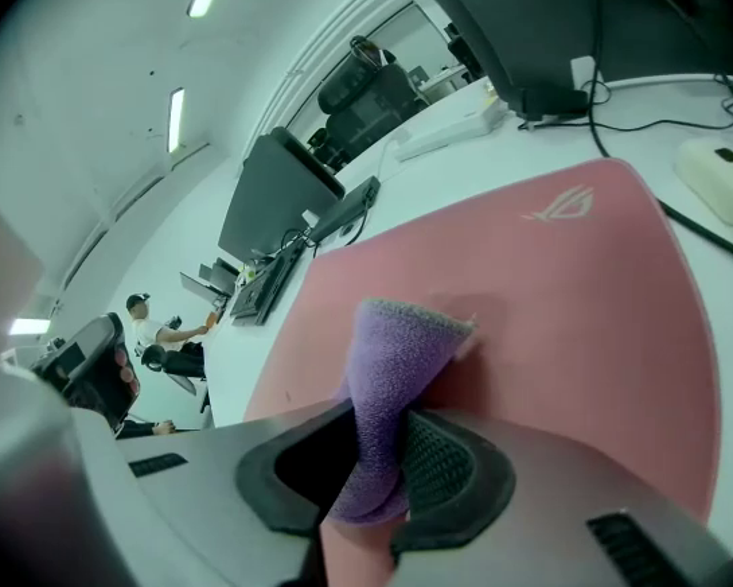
- How far do you reckon the purple cloth at pixel [400, 345] is from point [288, 337]? No need to be exact. Don't use digits.
- twenty-five centimetres
- does the purple cloth at pixel [400, 345] exceed 4 centimetres in distance from the camera
- yes
- Compute the depth of point [431, 177] in camera coordinates. No need to be exact. Don't use digits.
- twenty-seven centimetres
- If I'm looking through this camera, how far away is point [408, 234]? No need to be exact. Don't use digits.
- twenty-two centimetres
- How far is point [322, 186] to point [522, 288]? No need to be exact. Don't use digits.
- forty-six centimetres
- i need the depth for point [288, 337]
No need to be exact. Don't use digits.
- thirty centimetres
- Estimate the distance from the camera to point [522, 288]. No need to be exact. Don't use digits.
- ten centimetres
- what depth is point [277, 131] at
No need to be exact. Don't use digits.
- thirty-six centimetres
